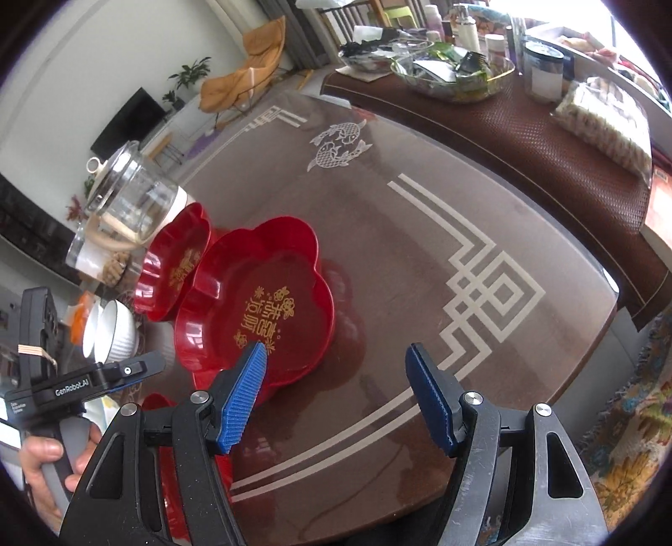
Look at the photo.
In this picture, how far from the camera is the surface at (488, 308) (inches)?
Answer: roughly 6.4in
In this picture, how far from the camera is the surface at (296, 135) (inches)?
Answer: roughly 14.5in
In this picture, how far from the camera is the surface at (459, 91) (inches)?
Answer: roughly 12.3in
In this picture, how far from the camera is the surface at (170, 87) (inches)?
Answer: roughly 66.4in
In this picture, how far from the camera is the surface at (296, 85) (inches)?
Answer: roughly 68.3in
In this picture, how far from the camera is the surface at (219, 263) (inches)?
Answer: roughly 10.3in
